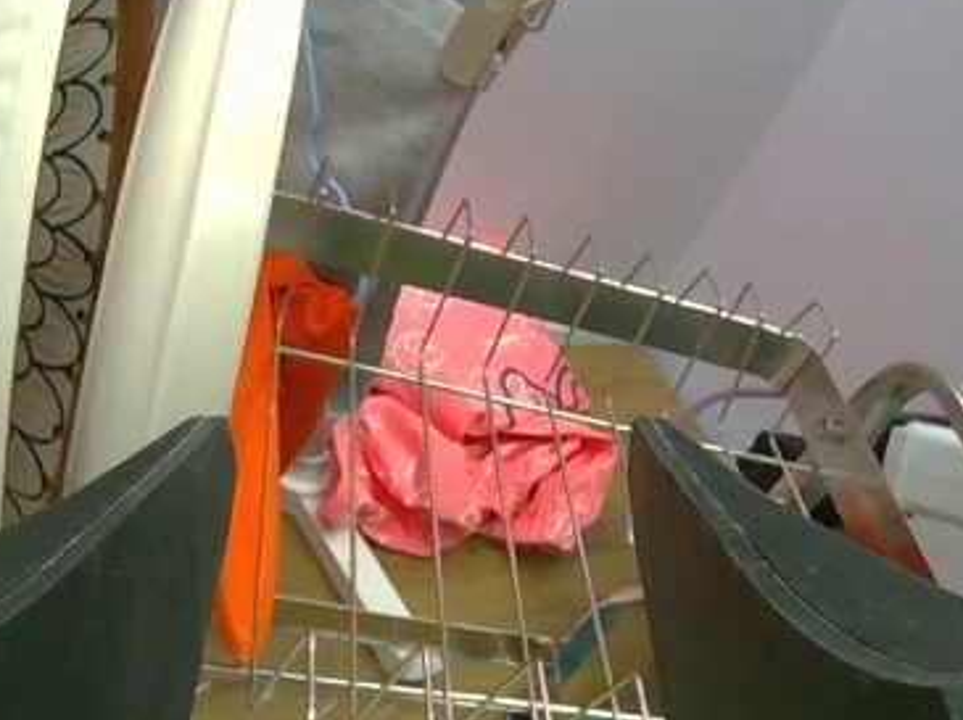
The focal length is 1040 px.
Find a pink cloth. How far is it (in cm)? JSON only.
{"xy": [544, 494], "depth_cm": 83.1}
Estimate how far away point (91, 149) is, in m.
0.34
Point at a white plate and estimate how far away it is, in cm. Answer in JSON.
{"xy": [186, 251], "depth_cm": 18.6}
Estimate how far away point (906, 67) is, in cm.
91.9
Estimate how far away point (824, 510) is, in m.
0.48
